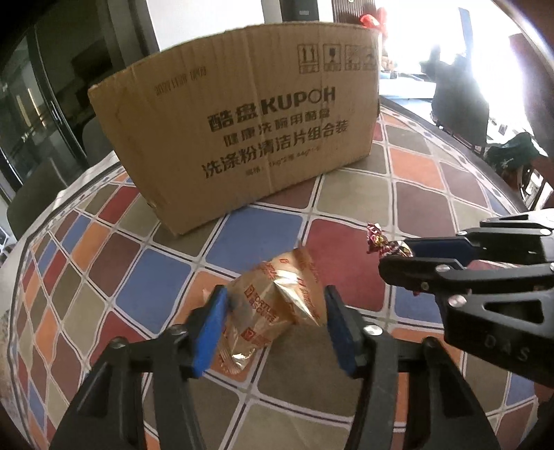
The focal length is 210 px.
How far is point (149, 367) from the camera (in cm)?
6.1
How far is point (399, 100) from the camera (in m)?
2.053
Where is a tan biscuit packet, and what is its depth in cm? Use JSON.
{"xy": [279, 294], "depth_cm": 10.6}
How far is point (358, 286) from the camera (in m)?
0.141
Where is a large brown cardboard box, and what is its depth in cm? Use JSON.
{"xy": [212, 124], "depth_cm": 12.3}
